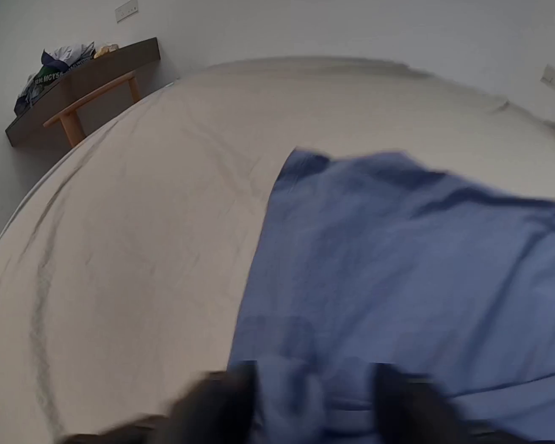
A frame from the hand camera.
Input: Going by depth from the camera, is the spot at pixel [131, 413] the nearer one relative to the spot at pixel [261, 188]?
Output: Yes.
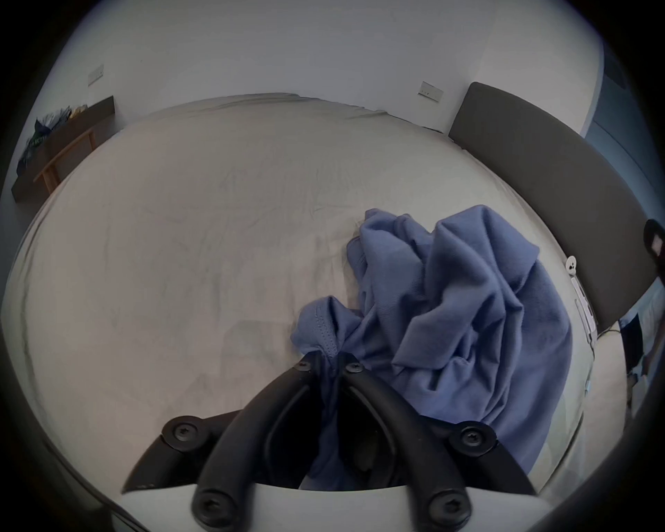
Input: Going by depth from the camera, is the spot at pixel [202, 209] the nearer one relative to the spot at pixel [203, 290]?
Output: No.
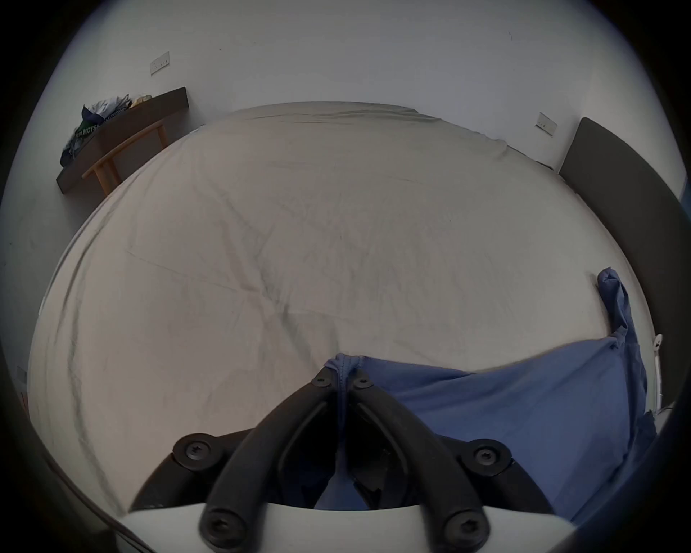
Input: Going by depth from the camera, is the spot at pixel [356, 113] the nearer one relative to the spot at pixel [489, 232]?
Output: No.
